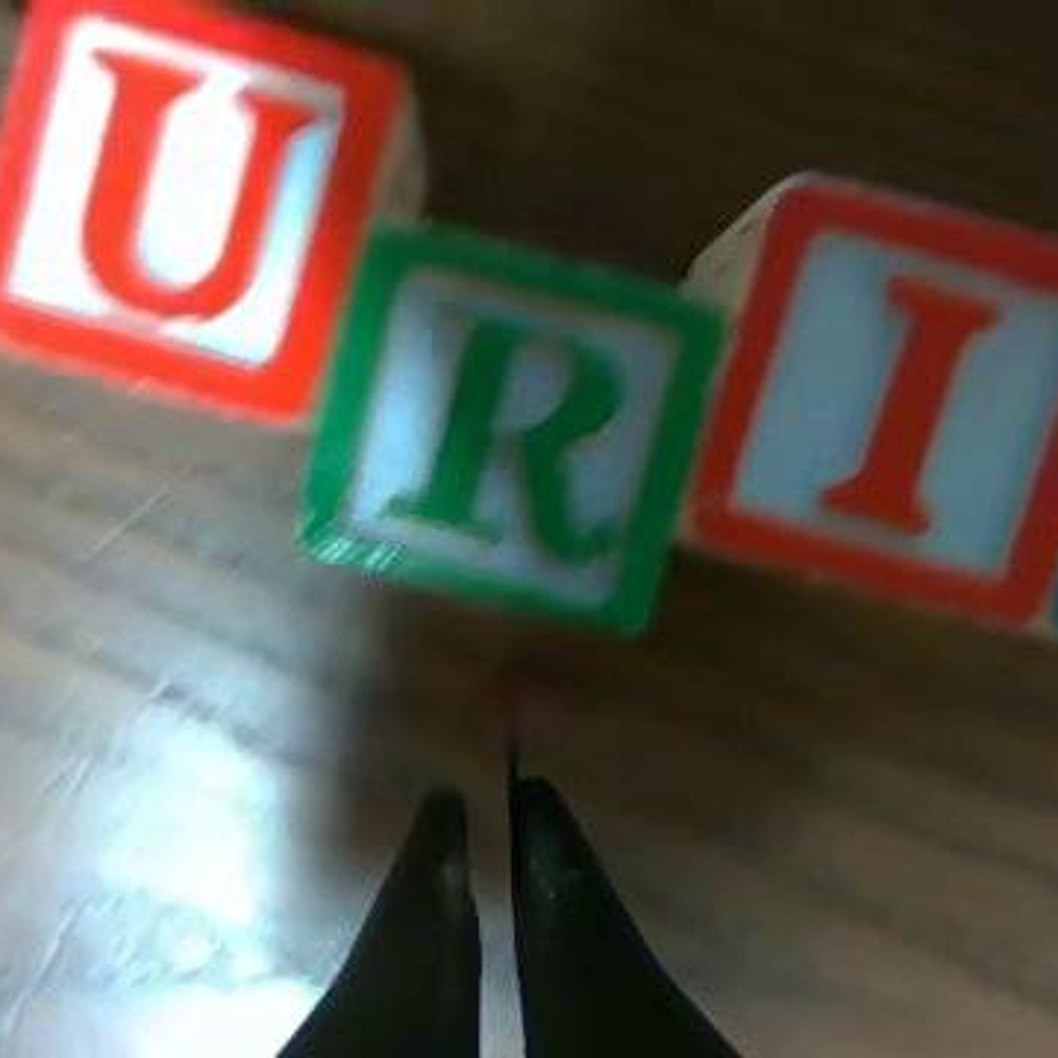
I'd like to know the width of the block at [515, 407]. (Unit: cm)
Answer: About 2.9 cm
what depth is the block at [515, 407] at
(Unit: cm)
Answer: About 7.6 cm
